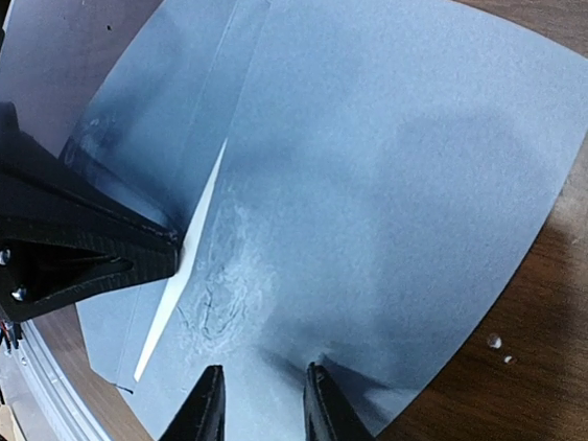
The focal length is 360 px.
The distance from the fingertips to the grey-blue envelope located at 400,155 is 0.072 metres.
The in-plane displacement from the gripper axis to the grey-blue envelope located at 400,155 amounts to 0.032 metres right and 0.064 metres up.
